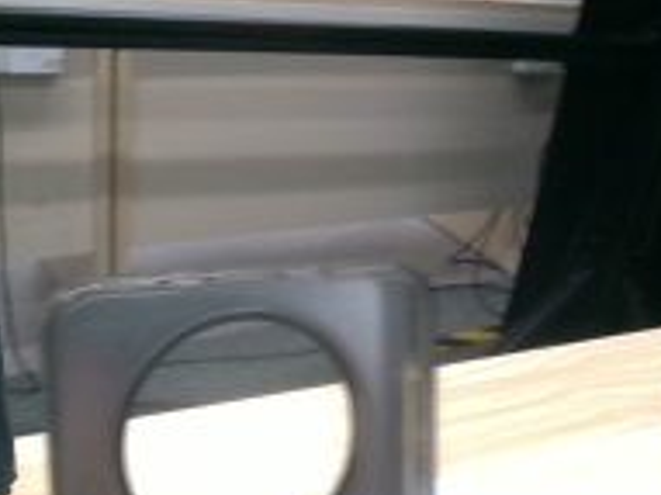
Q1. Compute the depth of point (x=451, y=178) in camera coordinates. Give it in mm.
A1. 1841 mm.

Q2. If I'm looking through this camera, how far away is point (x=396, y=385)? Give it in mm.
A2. 150 mm.

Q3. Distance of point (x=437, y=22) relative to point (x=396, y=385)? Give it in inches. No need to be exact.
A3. 44 in.

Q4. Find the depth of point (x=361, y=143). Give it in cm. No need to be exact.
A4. 165 cm.

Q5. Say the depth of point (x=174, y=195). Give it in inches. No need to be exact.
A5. 58 in.

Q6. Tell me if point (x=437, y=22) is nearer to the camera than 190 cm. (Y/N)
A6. Y.

